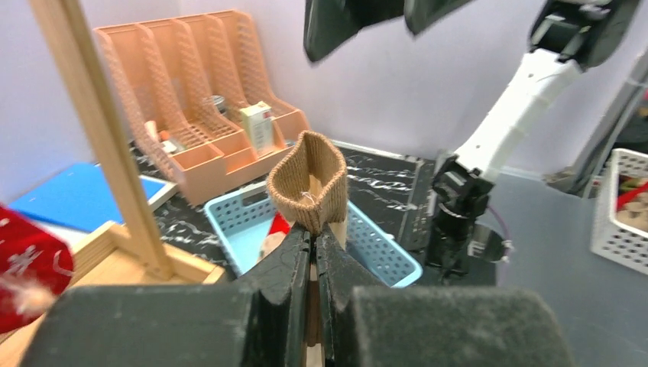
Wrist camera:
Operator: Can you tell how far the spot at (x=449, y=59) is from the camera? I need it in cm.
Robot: 71.7 centimetres
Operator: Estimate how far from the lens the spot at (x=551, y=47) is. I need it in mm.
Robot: 444 millimetres
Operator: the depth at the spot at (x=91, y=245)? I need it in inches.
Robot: 20.2 inches
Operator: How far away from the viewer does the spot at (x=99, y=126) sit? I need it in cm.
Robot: 34.5 centimetres
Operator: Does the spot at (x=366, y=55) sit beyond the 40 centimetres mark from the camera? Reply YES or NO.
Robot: YES
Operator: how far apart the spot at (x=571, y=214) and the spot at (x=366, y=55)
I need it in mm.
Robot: 563 millimetres
